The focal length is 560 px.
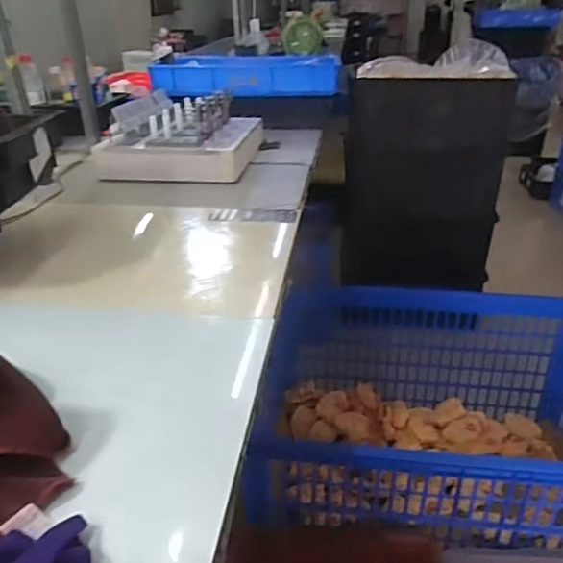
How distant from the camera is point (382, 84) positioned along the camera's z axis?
1.654m

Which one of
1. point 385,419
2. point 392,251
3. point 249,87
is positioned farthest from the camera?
point 392,251

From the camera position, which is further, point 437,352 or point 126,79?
point 126,79

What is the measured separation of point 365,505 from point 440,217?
3.421 ft

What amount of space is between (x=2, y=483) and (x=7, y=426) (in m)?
0.046

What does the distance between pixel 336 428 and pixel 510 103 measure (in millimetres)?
1099

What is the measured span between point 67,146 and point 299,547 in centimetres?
114.5

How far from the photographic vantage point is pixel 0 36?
1086 millimetres

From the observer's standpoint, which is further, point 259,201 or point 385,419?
point 385,419

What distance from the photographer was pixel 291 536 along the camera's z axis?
1068 millimetres

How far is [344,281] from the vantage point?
202.5 centimetres

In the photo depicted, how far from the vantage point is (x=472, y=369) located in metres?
1.527

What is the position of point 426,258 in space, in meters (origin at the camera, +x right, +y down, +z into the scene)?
(0.478, -0.075, 1.840)

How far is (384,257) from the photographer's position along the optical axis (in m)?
1.857

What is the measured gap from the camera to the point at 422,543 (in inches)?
41.69

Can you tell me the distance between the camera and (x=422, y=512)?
3.392 feet

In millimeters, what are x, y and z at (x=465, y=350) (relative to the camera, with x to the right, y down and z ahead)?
(501, 187, 1515)

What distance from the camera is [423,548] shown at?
1.062 m

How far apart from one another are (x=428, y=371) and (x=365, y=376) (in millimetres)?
176

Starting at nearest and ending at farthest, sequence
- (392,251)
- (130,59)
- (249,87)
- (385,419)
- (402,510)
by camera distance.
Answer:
(402,510)
(385,419)
(249,87)
(392,251)
(130,59)

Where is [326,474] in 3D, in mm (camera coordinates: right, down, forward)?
(85, 366, 1057)

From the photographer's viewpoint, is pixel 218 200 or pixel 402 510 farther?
pixel 218 200

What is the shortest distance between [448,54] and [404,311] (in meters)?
0.981
